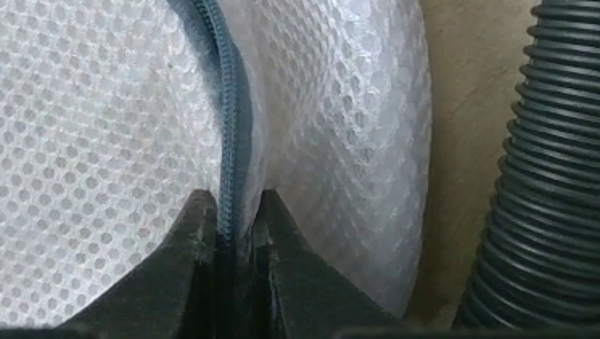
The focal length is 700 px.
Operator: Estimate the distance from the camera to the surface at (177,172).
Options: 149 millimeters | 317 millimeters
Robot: 149 millimeters
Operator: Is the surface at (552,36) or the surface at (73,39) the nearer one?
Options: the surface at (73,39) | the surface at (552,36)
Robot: the surface at (552,36)
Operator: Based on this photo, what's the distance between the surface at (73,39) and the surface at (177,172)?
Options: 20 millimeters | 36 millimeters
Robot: 36 millimeters
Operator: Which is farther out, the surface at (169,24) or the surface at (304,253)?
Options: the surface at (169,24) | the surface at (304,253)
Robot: the surface at (169,24)
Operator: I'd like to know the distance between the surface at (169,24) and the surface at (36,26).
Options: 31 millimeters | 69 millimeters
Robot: 31 millimeters
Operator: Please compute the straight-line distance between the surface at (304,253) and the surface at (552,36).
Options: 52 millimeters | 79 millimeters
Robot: 52 millimeters
